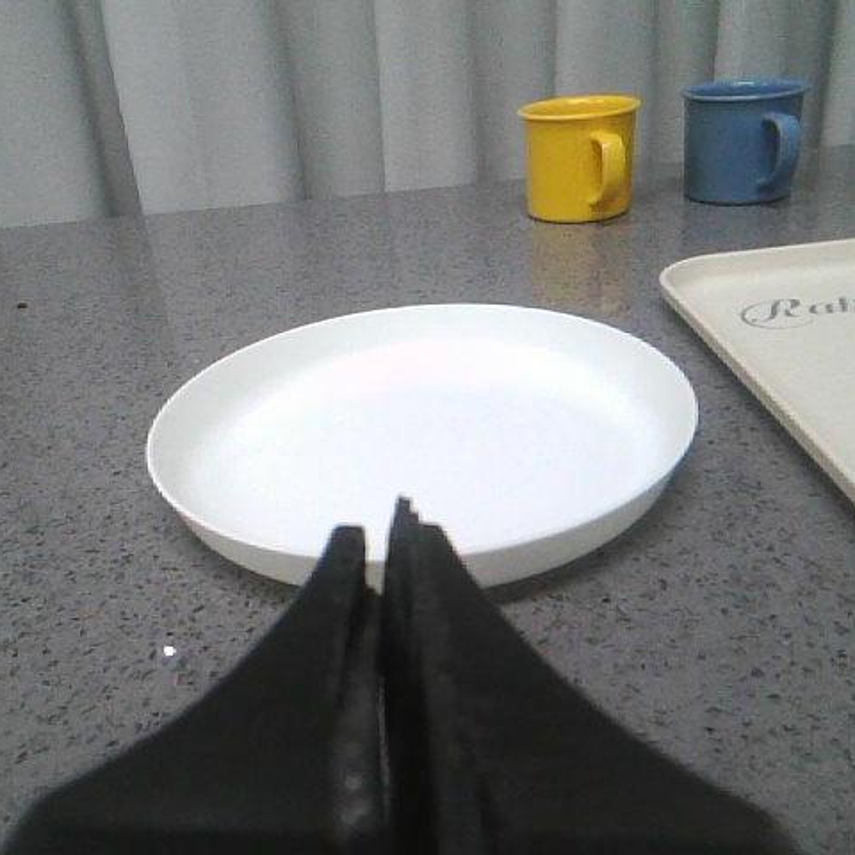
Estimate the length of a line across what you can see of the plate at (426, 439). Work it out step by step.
Actual span ≈ 17.2 cm
Edge pixels: (146, 446), (690, 446)
Span in the image = 690 - 146 = 544 px
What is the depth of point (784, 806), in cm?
17.1
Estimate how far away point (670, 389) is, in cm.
30.1
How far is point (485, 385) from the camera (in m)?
0.353
